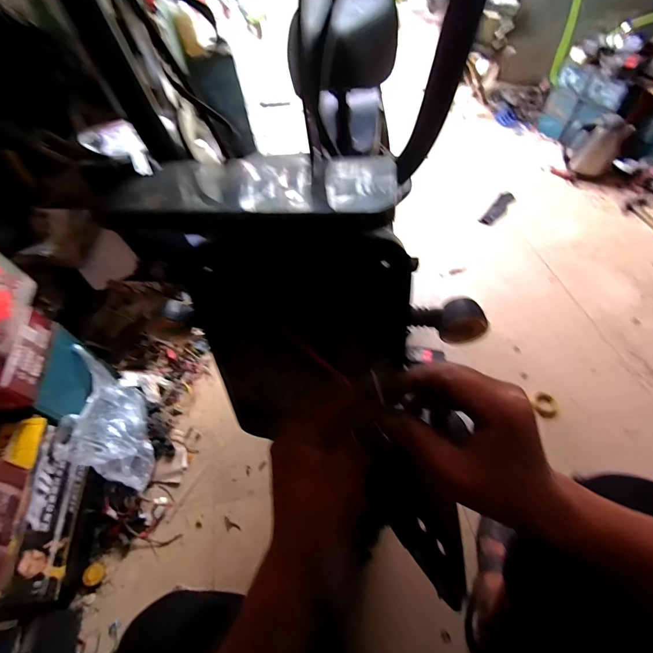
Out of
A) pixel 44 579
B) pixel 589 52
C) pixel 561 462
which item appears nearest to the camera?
pixel 44 579

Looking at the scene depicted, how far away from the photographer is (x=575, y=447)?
0.890 meters

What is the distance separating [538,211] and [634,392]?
30.20 inches

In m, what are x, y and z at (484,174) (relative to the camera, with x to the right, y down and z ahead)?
(0.775, -0.745, 1.689)

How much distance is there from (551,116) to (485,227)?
0.843m

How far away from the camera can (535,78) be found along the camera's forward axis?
169.4 centimetres

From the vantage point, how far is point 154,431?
92.2cm

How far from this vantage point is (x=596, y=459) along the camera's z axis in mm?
874

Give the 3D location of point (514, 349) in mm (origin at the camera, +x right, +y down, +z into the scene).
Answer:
(565, 70, 1041)

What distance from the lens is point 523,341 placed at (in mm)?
1040

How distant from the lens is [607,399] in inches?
37.17

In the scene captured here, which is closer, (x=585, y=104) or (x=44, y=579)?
(x=44, y=579)

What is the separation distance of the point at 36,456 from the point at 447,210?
157.3 cm

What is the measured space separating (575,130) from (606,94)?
0.201 metres

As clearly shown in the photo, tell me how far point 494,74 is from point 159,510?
8.074 ft

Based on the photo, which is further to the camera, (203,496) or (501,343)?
(501,343)

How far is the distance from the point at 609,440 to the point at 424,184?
51.90 inches

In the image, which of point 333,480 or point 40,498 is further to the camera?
point 40,498

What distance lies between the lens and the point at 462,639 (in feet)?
2.305

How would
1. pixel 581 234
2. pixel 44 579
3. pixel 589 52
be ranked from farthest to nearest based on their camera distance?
pixel 589 52 > pixel 581 234 > pixel 44 579

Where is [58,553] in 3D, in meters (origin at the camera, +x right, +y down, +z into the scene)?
(-0.548, 0.464, 0.710)

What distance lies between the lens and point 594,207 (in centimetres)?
134.6

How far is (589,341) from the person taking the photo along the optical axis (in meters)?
1.046
